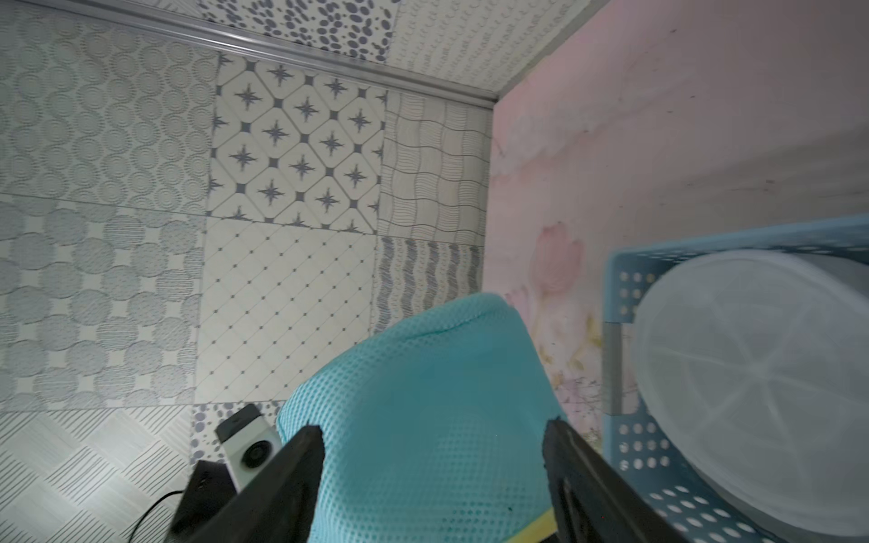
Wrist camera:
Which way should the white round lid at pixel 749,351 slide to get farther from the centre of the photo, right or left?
right

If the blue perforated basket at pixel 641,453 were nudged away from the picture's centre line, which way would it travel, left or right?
right

